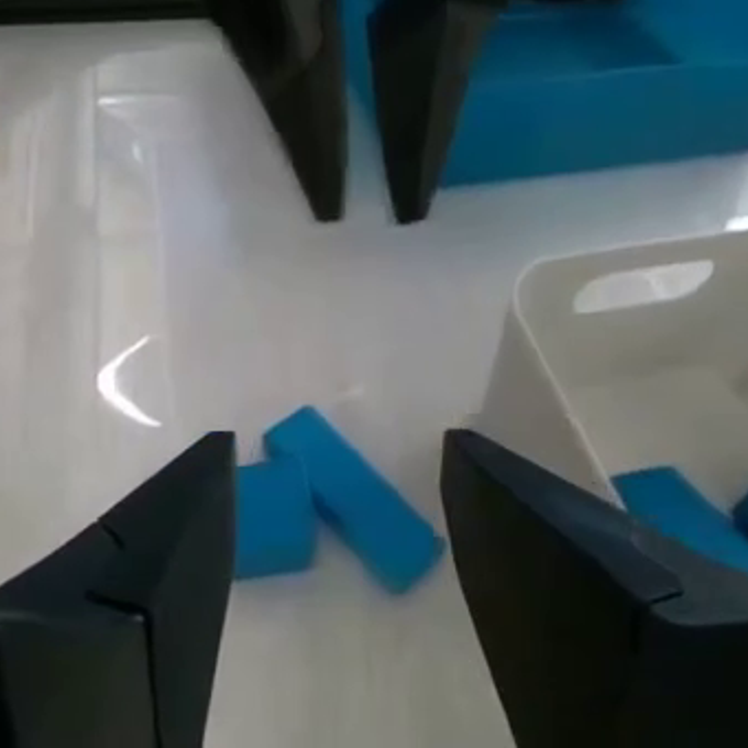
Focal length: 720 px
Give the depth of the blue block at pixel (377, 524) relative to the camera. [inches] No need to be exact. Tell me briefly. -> The blue block at pixel (377, 524) lies at roughly 10 inches from the camera.
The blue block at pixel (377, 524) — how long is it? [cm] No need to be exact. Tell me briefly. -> The longest side of the blue block at pixel (377, 524) is approximately 7 centimetres.
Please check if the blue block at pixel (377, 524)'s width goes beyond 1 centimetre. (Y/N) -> Y
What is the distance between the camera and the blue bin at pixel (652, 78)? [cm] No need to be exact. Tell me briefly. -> The distance from the camera to the blue bin at pixel (652, 78) is 35 centimetres.
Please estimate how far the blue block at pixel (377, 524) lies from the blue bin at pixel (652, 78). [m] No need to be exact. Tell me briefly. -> Straight-line distance, the blue block at pixel (377, 524) to the blue bin at pixel (652, 78): 0.26 metres.
